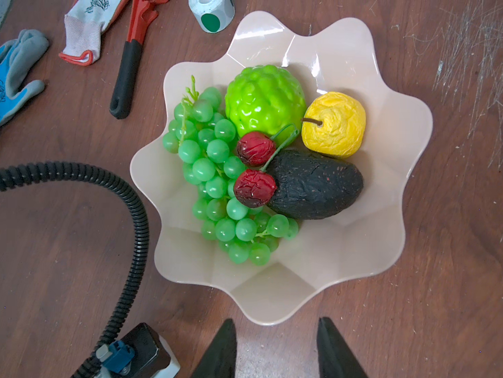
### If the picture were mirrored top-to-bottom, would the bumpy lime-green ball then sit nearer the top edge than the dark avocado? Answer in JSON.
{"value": "no"}

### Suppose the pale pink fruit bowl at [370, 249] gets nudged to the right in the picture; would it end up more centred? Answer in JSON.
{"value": "no"}

